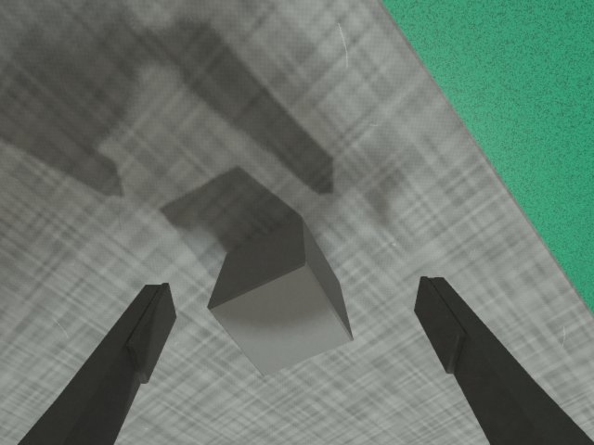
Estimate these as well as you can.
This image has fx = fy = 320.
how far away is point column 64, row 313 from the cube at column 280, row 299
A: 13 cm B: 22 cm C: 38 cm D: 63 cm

A: 13 cm

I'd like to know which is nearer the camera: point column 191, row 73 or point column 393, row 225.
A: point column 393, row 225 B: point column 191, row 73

B: point column 191, row 73

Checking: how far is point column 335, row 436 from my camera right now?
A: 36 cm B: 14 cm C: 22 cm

C: 22 cm

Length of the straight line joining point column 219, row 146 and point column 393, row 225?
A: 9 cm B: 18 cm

A: 9 cm

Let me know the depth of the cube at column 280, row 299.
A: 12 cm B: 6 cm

A: 12 cm

